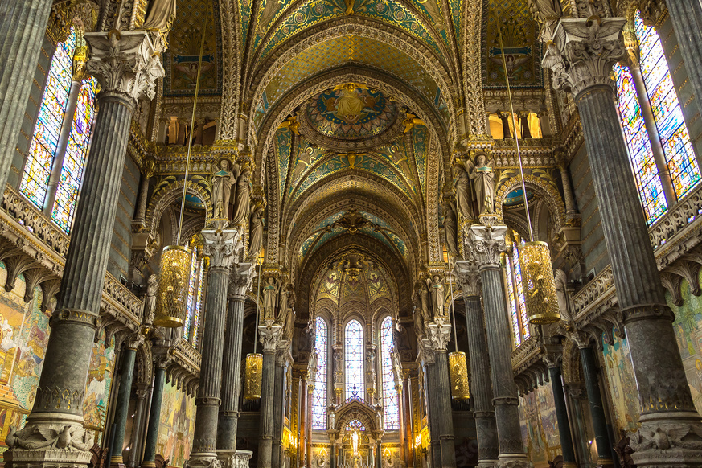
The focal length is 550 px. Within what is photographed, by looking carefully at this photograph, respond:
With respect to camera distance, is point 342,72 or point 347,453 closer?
point 342,72

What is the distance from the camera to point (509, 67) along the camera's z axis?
1609cm

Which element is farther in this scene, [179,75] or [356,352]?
[356,352]

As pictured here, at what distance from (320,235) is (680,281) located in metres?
23.1

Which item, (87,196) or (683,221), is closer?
(87,196)

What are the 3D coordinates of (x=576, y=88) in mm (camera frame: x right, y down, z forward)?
(3426, -2214, 8314)

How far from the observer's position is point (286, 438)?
95.6 feet

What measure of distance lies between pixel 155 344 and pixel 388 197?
566 inches

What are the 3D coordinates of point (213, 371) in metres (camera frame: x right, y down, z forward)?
(-3.42, 3.41, 13.76)

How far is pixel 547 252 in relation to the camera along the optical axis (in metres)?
10.6

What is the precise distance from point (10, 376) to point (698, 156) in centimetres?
1321

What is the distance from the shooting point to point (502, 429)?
12556 mm

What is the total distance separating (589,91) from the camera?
26.6 ft

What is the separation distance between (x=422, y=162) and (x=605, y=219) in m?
17.0

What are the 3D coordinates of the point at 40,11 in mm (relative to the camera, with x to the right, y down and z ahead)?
(-3643, -2610, 6437)

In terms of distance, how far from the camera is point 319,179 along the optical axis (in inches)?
1041

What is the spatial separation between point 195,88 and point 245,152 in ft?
9.47

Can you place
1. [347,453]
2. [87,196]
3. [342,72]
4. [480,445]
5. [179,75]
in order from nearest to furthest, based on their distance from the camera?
[87,196]
[480,445]
[179,75]
[342,72]
[347,453]

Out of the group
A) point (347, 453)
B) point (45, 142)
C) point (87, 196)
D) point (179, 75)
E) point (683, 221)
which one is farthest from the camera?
point (347, 453)

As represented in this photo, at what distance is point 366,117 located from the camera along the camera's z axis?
24.3 metres

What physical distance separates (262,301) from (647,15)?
56.0 feet

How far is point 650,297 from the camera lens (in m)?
6.64

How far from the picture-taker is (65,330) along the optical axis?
22.4 feet
